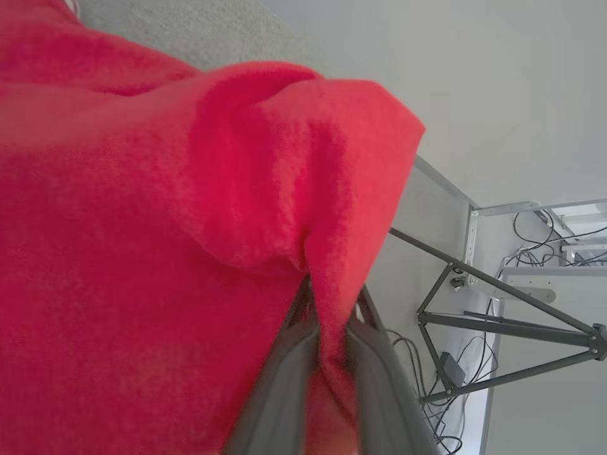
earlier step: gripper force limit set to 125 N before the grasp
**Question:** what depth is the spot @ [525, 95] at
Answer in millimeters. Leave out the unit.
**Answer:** 522

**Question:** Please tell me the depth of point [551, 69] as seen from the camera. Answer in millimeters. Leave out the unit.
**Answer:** 469

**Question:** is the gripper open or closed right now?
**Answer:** closed, or nearly so

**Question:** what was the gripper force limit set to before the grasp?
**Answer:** 125 N

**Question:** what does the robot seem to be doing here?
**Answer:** handling or lifting a cloth

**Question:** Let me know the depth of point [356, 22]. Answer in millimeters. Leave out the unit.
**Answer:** 479

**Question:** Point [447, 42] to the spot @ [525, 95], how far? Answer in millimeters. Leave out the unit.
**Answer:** 181

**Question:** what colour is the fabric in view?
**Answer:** The fabric is bright red.

